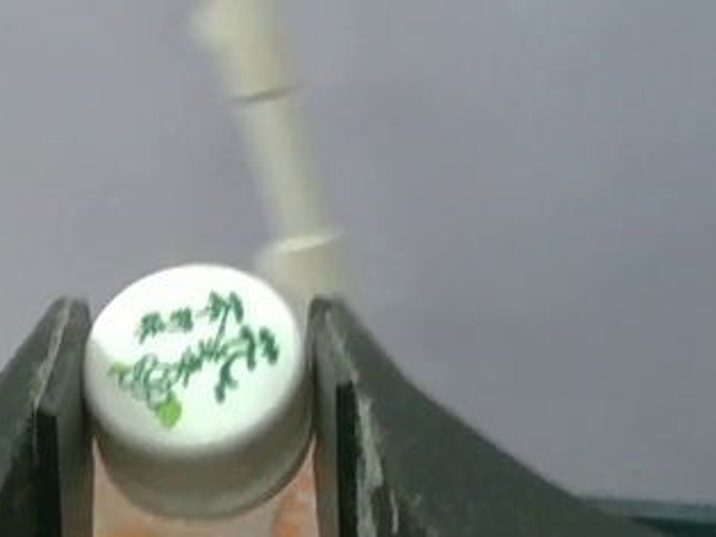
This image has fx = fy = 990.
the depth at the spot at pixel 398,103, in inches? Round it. Approx. 25in
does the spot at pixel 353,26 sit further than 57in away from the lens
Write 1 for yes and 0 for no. 0
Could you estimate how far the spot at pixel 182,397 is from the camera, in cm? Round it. Approx. 13cm
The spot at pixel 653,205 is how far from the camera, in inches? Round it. Approx. 26in
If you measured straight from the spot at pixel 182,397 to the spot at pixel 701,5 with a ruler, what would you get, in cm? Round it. Approx. 59cm
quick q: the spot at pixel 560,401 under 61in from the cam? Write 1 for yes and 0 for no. 1
